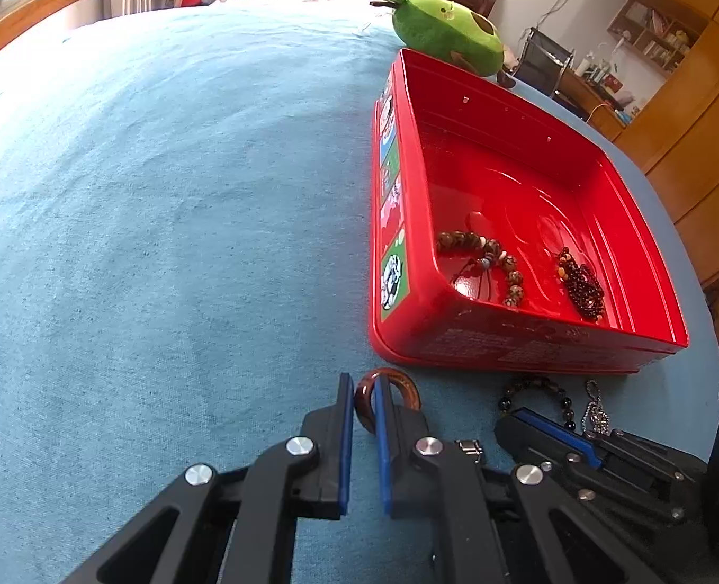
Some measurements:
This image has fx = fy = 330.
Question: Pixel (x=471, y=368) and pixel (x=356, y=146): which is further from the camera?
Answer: Pixel (x=356, y=146).

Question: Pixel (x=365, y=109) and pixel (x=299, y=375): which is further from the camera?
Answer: Pixel (x=365, y=109).

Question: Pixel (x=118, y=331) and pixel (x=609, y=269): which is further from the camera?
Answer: Pixel (x=609, y=269).

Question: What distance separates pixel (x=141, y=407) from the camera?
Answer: 103 mm.

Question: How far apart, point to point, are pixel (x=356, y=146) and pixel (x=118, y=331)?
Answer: 185 mm.

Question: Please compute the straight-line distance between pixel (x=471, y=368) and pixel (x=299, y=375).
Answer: 81 mm.

